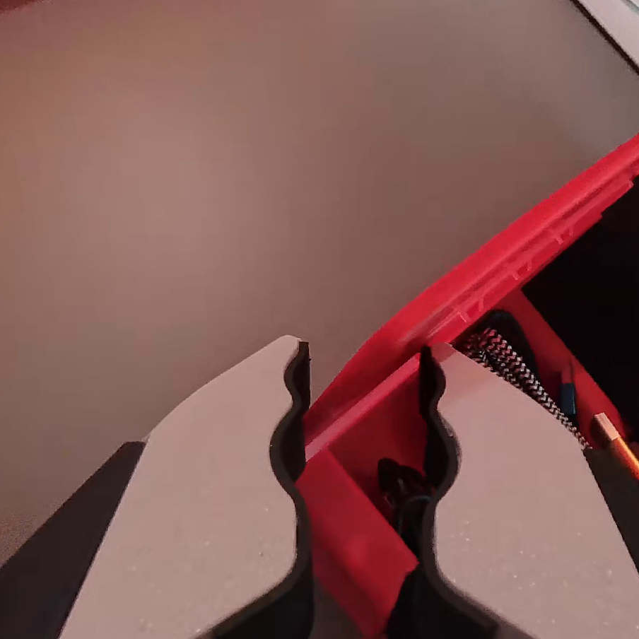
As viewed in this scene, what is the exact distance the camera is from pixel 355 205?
24.3 centimetres

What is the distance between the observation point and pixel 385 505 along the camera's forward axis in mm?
184

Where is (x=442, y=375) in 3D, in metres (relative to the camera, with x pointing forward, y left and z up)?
(0.110, -0.025, -0.012)

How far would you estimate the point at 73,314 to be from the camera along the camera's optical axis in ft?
0.605

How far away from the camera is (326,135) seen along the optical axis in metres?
0.253

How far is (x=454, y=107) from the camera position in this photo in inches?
11.48

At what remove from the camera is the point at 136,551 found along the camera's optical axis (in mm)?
74

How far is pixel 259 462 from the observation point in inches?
3.51

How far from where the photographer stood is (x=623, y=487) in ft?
0.263

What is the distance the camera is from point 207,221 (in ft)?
0.705
